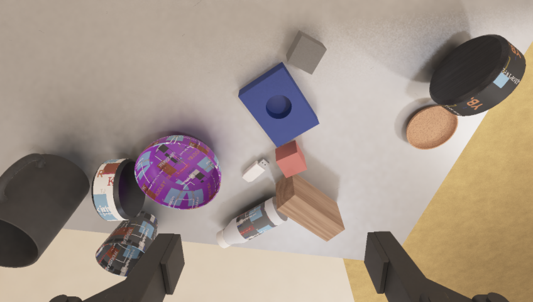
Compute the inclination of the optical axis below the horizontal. 57 degrees
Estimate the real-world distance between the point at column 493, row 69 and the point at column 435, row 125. 5 inches
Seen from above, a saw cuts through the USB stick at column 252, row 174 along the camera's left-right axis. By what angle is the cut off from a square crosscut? 44 degrees
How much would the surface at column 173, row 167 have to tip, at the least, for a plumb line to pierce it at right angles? 0 degrees
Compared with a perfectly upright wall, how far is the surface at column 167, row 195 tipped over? 15 degrees
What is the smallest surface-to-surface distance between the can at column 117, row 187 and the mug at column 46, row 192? 2 inches
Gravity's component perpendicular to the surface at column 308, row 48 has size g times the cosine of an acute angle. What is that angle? 0 degrees
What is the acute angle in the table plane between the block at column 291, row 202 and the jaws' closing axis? 42 degrees
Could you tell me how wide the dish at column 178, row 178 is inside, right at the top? 4 inches
